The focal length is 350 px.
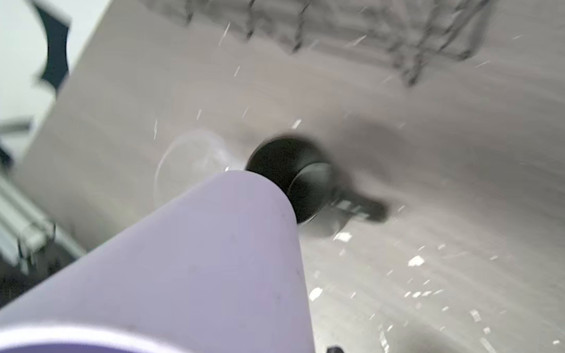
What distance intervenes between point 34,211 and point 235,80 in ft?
1.13

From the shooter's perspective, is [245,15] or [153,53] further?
[153,53]

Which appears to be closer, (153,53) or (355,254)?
(355,254)

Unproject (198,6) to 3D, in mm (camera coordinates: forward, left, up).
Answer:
(515, 118, 229)

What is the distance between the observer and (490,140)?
324mm

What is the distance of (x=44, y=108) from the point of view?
63.1 centimetres

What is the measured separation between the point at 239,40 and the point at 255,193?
37.4cm

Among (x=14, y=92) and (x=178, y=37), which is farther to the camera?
(x=14, y=92)

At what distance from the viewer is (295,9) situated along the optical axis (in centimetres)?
44.5

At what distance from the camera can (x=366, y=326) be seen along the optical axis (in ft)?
1.11

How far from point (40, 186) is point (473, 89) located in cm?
60.3

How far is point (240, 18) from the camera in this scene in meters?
0.48

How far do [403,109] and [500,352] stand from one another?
22.9cm

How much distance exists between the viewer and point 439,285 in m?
0.32

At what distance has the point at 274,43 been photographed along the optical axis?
45.0 cm

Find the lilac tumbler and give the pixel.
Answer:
(184, 281)

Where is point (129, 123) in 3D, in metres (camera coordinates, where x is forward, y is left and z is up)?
(0.523, 0.213, 0.071)

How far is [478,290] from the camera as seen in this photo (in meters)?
0.30
